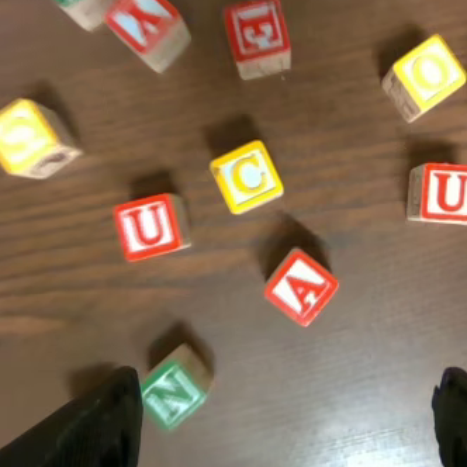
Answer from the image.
<question>Which side of the green block at (173, 394) needs a block so the yellow block at (429, 71) can't slide sideways into it, right or left, from the camera's view?</question>
<answer>right</answer>
<question>A vertical line starts at the photo's centre and slides sideways. To reach a side edge without ever crossing the yellow block at (429, 71), which way should it slide, right or left?</question>
<answer>left</answer>
<question>Loading items starting from the right side of the image, is the yellow-faced cube at (245, 173) loaded before or after the green block at (173, 394)?</question>
<answer>before</answer>
